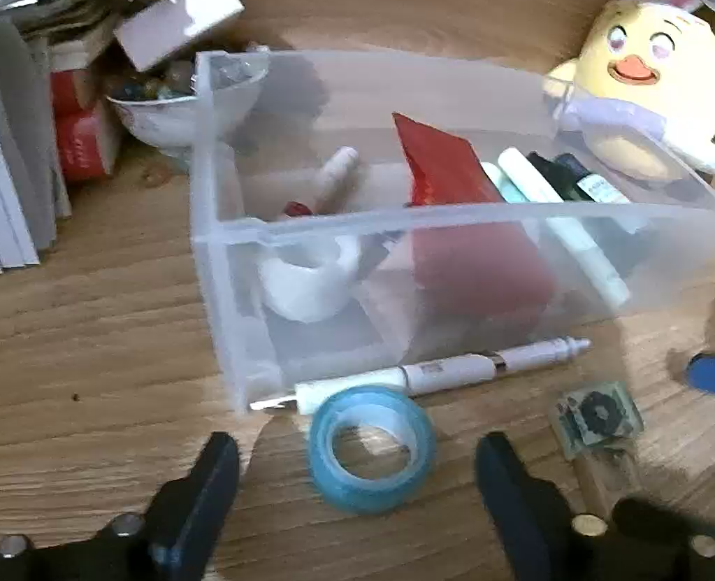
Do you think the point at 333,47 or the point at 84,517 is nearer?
the point at 84,517

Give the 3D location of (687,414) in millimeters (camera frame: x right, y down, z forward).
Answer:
(163, 57, 159)

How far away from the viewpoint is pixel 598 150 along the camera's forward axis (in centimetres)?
25.8

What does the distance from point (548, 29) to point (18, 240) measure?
1.494 ft

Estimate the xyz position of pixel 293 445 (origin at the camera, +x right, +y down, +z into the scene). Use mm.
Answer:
(-21, 51, 136)

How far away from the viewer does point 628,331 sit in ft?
0.636

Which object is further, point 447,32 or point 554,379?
point 447,32

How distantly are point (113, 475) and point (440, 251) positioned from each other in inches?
4.99

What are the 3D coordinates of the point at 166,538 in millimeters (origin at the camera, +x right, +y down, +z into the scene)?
(-36, 45, 64)

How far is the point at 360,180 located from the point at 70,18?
0.194 meters

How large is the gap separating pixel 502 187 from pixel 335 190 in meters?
0.098

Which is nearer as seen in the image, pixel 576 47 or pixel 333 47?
pixel 333 47

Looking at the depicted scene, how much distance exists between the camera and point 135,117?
0.213 metres

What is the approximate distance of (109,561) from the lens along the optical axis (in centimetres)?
5.5

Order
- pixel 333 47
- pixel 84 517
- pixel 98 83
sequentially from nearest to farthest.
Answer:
pixel 84 517
pixel 98 83
pixel 333 47

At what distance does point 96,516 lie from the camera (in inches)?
4.19

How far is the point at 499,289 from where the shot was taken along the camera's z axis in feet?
0.461

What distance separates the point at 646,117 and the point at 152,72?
34.2cm

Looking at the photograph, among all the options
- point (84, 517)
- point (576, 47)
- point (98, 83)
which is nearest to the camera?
point (84, 517)

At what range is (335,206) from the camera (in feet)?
0.726

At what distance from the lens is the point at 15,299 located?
0.536 ft

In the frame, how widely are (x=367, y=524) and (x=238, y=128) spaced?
208 mm

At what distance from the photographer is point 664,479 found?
134mm
